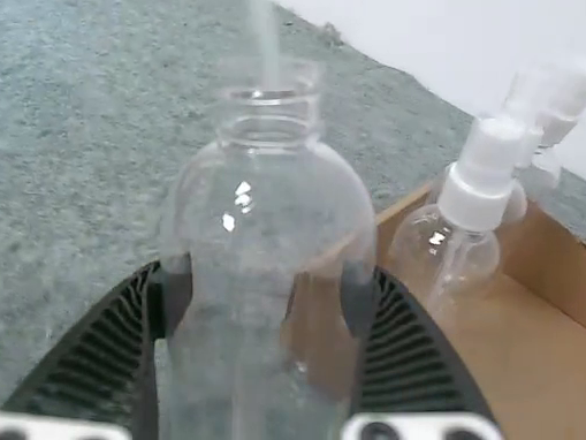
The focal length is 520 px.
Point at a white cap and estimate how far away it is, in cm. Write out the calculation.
Position in the image: (477, 187)
Endpoints: (462, 228), (503, 116)
Size in the image = √((503 − 462)² + (228 − 116)²) = 119 px
Actual size ≈ 4.5 cm
Distance = focal length × actual size ÷ size in the image = 520 × 4.5 ÷ 119 = 19.7 cm
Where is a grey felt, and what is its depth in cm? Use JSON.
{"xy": [52, 97], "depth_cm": 38.1}
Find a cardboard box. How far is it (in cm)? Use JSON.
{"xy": [543, 344], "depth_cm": 26.7}
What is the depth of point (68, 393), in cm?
8.2
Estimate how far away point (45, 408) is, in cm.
7.8
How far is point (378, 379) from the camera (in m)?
0.09
